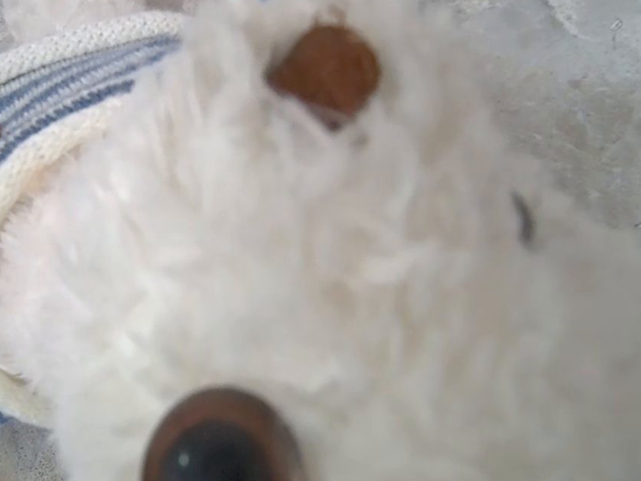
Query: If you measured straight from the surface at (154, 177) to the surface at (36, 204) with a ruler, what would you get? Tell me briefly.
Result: Around 5.0 centimetres.
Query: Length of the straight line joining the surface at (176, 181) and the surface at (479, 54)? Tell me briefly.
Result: 19.2 centimetres or so.
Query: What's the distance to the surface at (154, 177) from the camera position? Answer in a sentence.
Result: It's 6.6 centimetres away.
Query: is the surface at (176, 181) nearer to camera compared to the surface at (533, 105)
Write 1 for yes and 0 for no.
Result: 1
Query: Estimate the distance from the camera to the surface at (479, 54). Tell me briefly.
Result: 22.8 centimetres from the camera.
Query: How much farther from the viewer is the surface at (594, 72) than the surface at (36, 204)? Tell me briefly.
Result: Roughly 11.8 centimetres farther from the camera.
